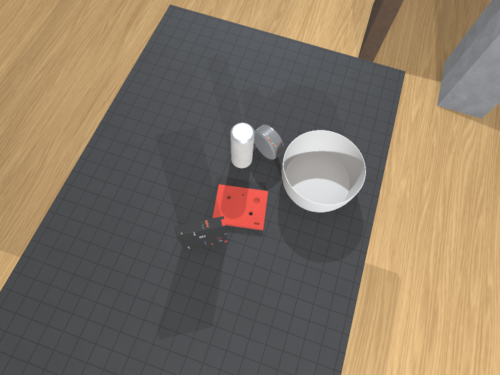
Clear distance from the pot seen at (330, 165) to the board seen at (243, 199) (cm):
4 centimeters
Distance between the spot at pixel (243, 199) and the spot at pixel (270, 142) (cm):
15 centimeters
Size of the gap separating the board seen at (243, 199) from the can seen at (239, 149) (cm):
5 centimeters
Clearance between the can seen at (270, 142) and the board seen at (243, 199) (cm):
8 centimeters
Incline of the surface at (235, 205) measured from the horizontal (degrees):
0°
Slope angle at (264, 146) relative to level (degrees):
90°
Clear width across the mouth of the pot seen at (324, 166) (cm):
19 centimeters
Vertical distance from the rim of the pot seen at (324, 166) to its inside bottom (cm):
8 centimeters
